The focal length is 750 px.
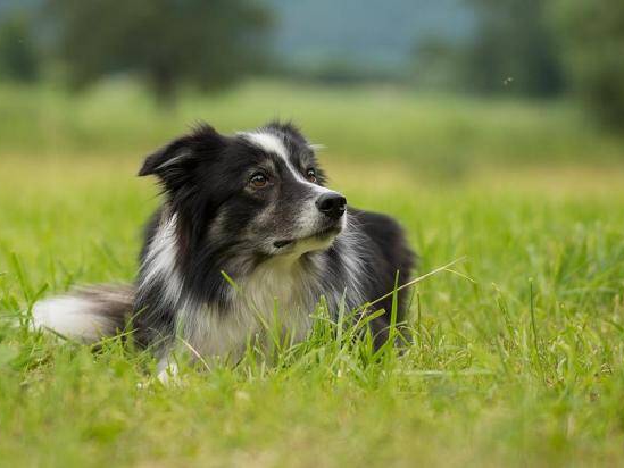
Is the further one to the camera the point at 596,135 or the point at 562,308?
the point at 596,135

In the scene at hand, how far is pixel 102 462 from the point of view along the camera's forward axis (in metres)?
2.10

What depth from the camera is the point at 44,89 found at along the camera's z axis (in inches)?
993

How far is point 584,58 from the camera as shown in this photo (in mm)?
18355

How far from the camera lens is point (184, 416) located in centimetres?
238

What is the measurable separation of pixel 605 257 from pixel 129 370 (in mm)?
3033

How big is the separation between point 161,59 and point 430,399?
19282 millimetres

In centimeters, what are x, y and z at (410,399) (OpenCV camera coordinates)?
(34, 57, 256)

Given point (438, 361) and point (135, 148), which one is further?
point (135, 148)

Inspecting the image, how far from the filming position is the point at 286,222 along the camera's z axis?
3.16 m

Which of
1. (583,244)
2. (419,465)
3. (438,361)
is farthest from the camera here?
(583,244)

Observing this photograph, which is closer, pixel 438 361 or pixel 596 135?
pixel 438 361

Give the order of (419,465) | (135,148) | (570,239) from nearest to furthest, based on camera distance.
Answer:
(419,465)
(570,239)
(135,148)

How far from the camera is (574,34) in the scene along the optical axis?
18871mm

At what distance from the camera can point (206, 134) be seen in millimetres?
3347

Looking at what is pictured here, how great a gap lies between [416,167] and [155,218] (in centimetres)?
1190

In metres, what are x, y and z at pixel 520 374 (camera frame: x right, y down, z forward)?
(0.77, 0.52, 2.76)

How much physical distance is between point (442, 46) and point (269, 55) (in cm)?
1256

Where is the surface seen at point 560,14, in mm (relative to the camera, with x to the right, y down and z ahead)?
(6262, -5533, 18825)

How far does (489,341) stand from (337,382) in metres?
0.97

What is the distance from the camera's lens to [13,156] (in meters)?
18.2

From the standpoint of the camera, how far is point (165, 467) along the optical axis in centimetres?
212

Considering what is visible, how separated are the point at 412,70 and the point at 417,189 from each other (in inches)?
1065
